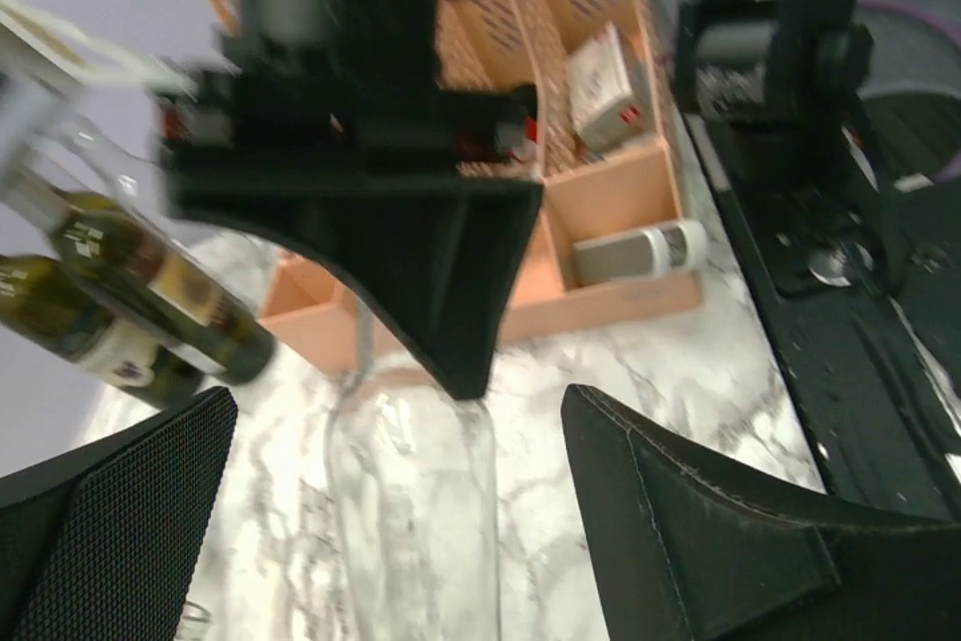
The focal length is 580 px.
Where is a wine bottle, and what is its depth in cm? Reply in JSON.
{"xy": [118, 257], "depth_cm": 47.0}
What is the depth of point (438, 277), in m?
0.172
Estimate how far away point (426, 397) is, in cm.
20.2
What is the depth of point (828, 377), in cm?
31.7
